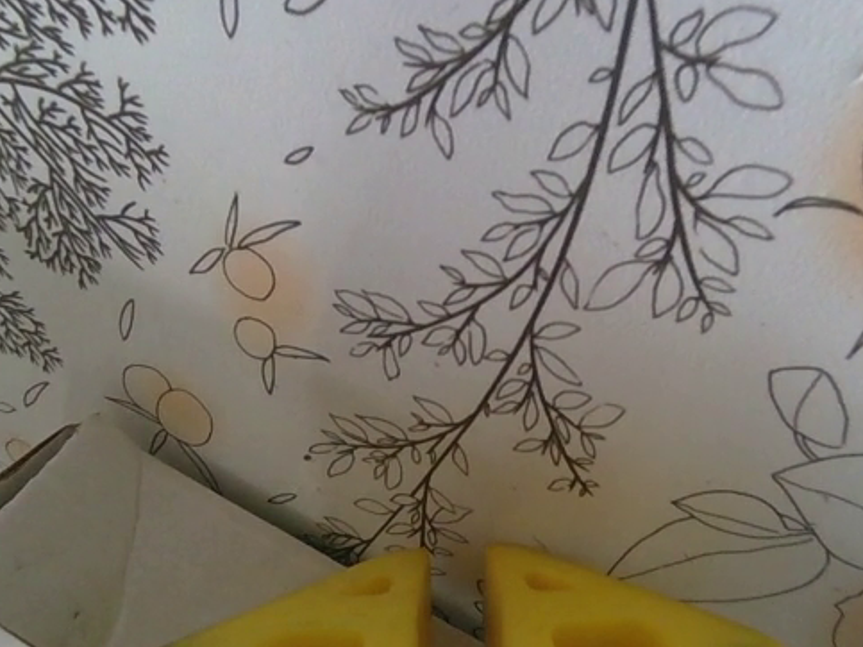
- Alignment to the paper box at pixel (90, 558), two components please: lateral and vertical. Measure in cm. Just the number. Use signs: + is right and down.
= (-4.7, -0.6)
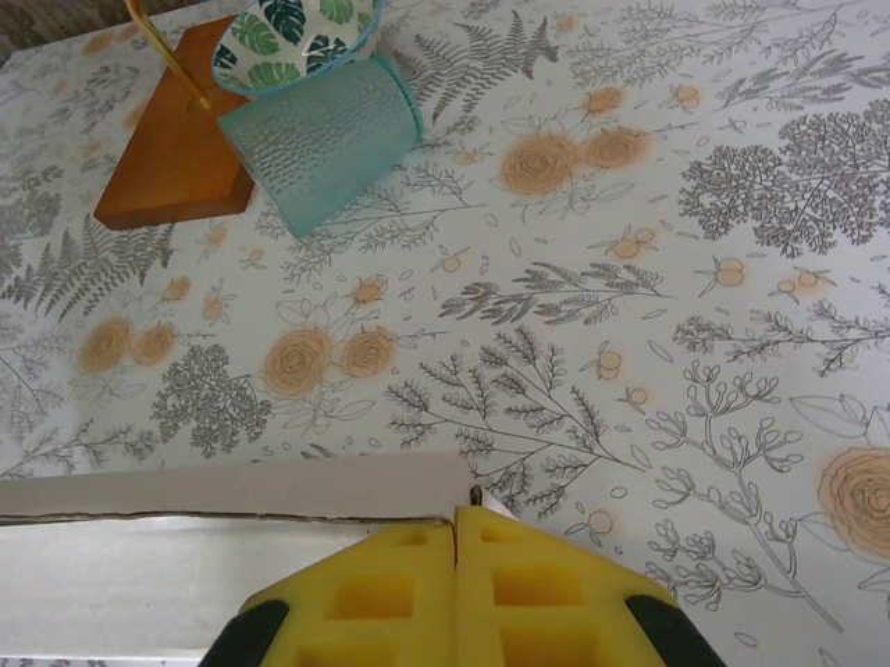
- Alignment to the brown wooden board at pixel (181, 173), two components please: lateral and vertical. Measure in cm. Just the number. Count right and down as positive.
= (-18.6, -1.4)
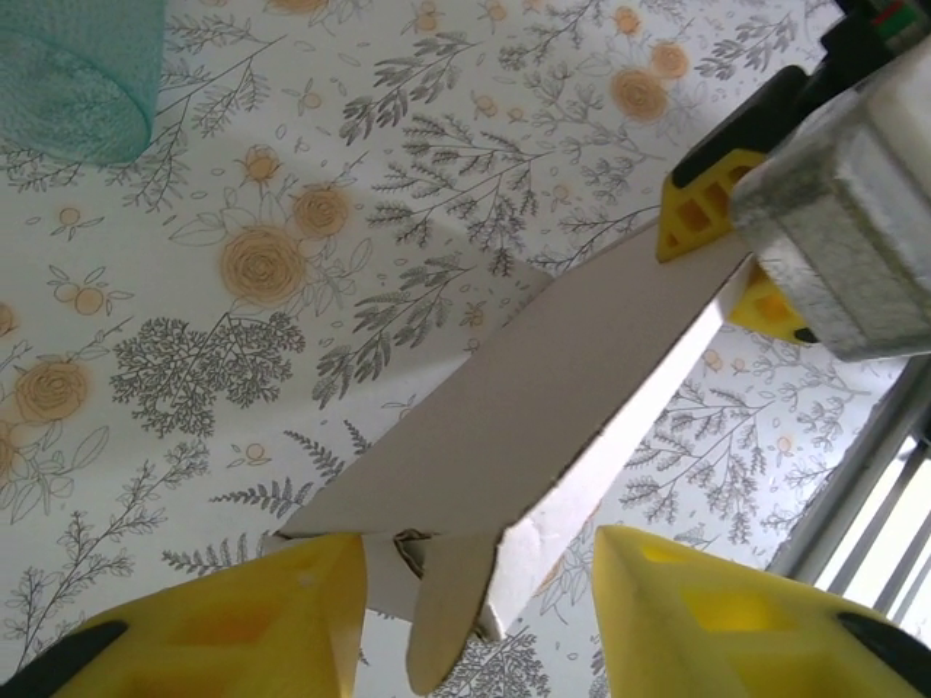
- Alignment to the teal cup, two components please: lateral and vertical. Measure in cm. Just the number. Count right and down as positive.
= (-15.0, -7.8)
